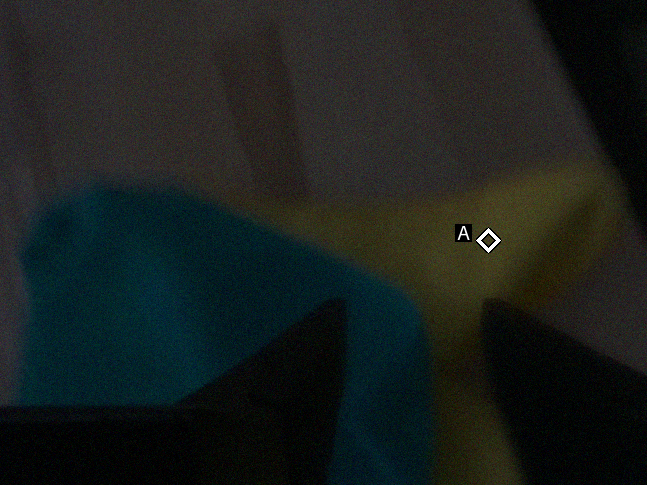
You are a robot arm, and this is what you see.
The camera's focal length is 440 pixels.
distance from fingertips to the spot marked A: 0.04m
